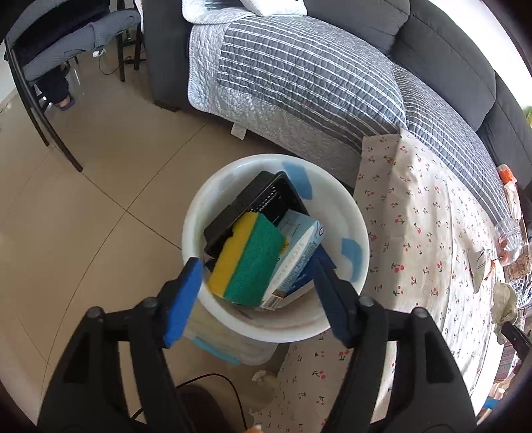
- Measure longest side of the yellow-green sponge.
- 0.085 metres.
- For the log: distance between the yellow-green sponge near (248, 257) and the white trash bin near (328, 202)?
- 0.120 metres.
- How far back from the lens is the yellow-green sponge?
- 0.182 metres.
